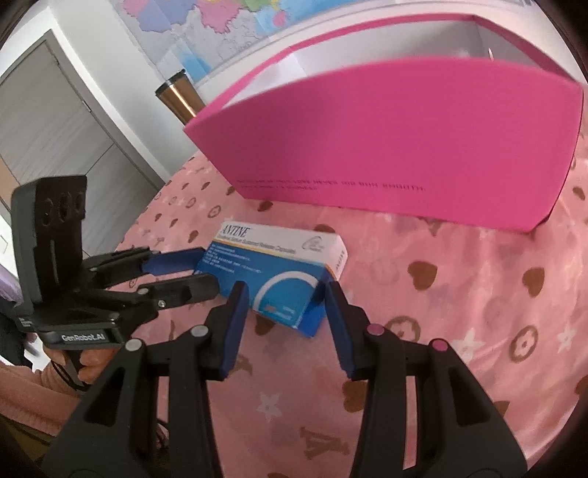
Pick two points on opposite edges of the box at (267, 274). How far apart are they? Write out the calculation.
Physical size ~ 5.6 cm
Edge pixels: (252, 309), (289, 228)
Size in the image = sqrt((289 - 252)**2 + (309 - 228)**2) = 89 px
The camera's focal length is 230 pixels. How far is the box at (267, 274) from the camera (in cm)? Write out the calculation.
Distance from the camera = focal length * physical size / size in the image = 230 * 5.6 / 89 = 14.5 cm
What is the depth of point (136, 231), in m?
0.375
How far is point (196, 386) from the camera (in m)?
0.050
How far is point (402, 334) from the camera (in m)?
0.099
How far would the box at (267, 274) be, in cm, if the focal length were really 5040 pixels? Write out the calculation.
Distance from the camera = focal length * physical size / size in the image = 5040 * 5.6 / 89 = 317.1 cm
